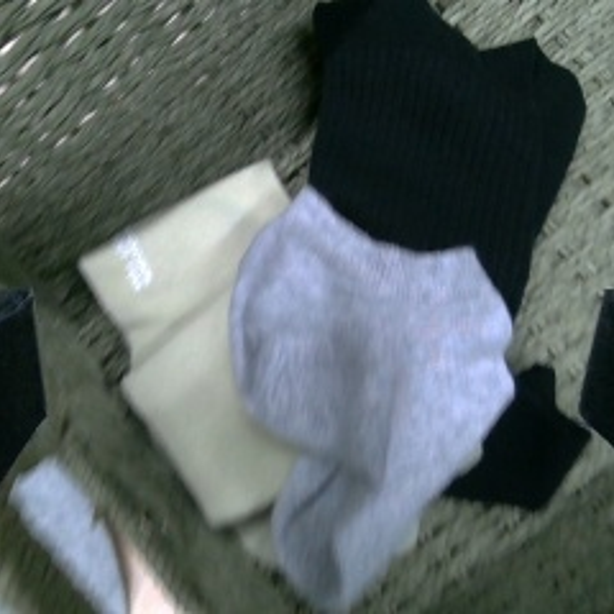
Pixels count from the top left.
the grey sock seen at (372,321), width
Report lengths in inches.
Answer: About 3.0 in.
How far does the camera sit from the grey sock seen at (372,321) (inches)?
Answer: Depth: 5.8 in.
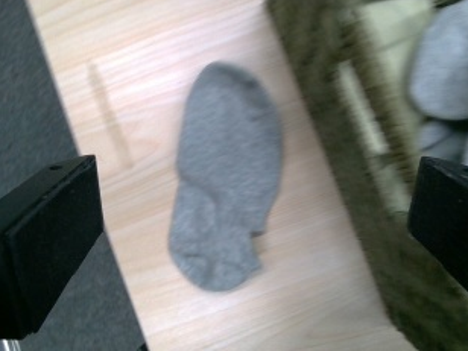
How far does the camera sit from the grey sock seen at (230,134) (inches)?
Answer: Depth: 9.3 in.
